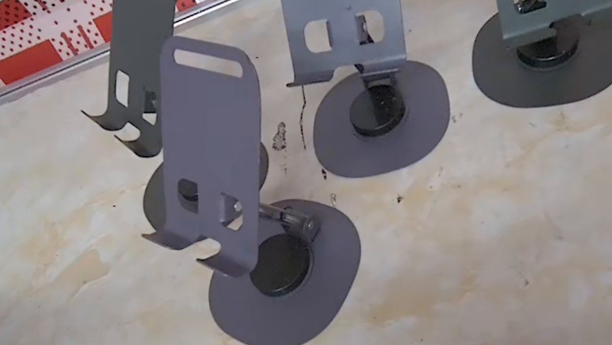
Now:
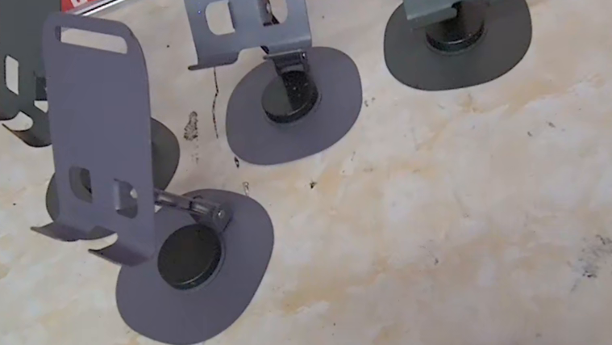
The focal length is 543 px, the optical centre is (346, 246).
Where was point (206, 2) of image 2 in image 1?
[305, 21]
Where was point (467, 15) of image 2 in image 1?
[562, 33]
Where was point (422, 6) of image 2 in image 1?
[518, 25]
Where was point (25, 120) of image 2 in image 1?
[133, 131]
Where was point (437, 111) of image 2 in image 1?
[528, 129]
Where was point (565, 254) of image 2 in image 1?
out of view
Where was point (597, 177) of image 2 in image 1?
out of view
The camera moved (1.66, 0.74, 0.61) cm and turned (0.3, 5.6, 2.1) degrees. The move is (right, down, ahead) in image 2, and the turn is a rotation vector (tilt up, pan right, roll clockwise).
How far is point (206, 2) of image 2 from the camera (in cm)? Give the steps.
In image 1: (305, 21)
Lens distortion: small, but non-square pixels can throw off triangulation
Depth ≈ 25.9 cm
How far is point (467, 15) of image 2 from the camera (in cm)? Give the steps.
In image 1: (562, 33)
Lens distortion: small, but non-square pixels can throw off triangulation
Depth ≈ 30.7 cm
